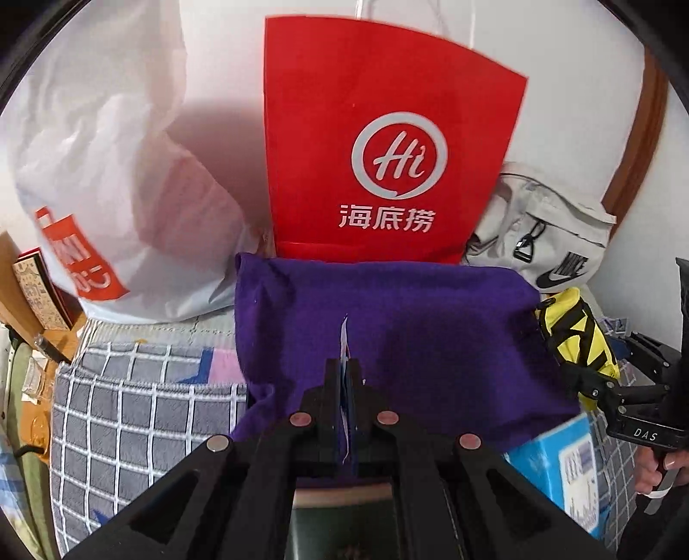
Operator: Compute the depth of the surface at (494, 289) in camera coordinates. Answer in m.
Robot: Relative to the camera, the surface at (494, 289) sits at a depth of 0.302 m.
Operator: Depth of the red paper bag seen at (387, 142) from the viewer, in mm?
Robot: The estimated depth of the red paper bag seen at (387, 142) from the camera is 185 mm.
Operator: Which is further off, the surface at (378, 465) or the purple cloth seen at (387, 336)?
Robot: Depth comparison of the surface at (378, 465) and the purple cloth seen at (387, 336): the farther is the purple cloth seen at (387, 336).
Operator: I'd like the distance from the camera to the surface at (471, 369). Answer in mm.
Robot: The camera is separated from the surface at (471, 369) by 248 mm.
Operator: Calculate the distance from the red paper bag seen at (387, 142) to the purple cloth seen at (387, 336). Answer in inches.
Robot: As the crow flies, the red paper bag seen at (387, 142) to the purple cloth seen at (387, 336) is 7.2 in.
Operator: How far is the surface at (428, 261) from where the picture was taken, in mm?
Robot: The surface at (428, 261) sits 297 mm from the camera.
